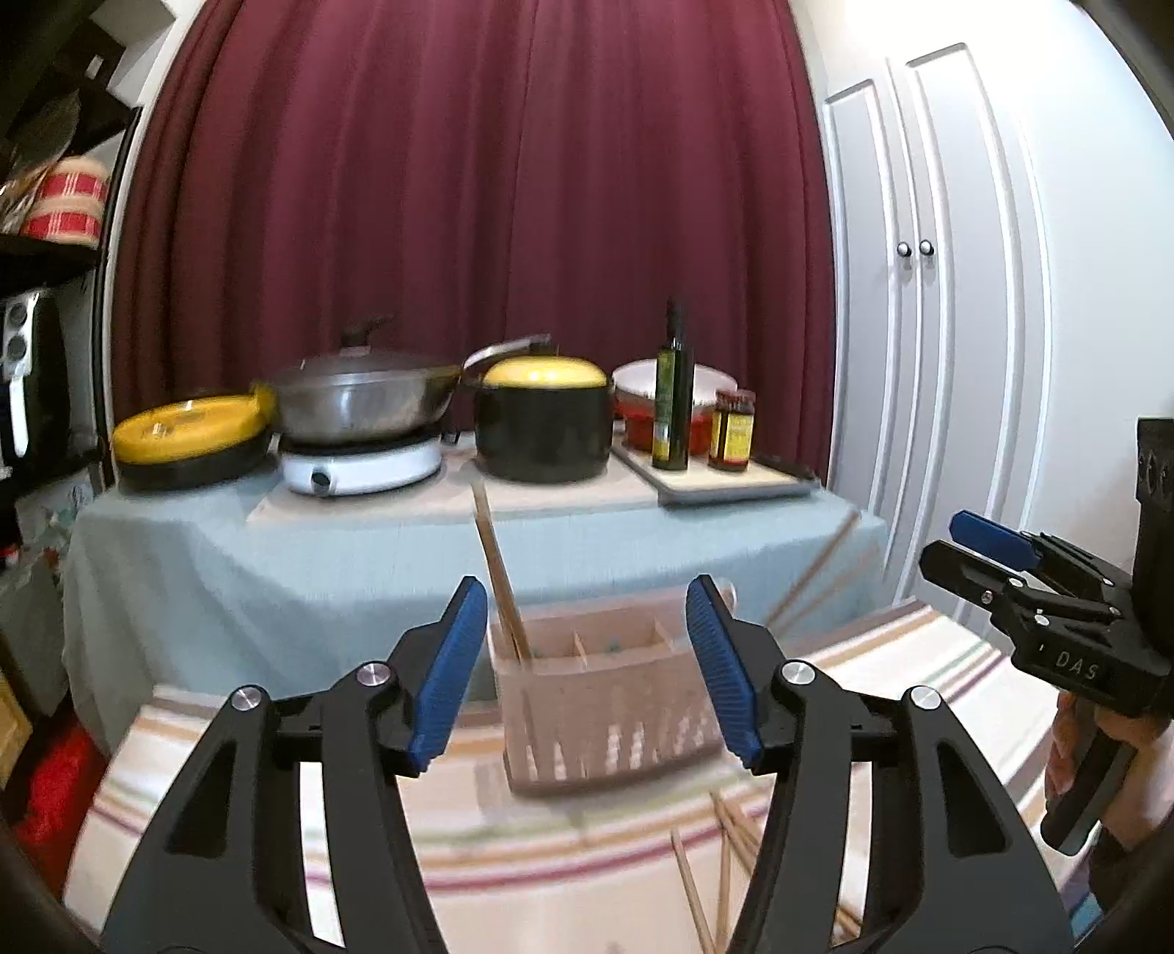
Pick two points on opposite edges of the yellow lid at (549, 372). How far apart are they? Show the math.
Physical span ~ 17.0 cm
Edge pixels: (488, 372), (602, 372)
Span in pixels = 602 - 488 = 114 px
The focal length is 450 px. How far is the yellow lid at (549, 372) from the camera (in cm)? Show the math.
Distance from the camera = focal length * physical span / span in pixels = 450 * 17.0 / 114 = 67.1 cm
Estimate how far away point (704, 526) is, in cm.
59.5
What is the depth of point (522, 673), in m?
0.24
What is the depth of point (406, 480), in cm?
57.3
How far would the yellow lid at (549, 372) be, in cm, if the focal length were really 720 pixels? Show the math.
Distance from the camera = focal length * physical span / span in pixels = 720 * 17.0 / 114 = 107.4 cm
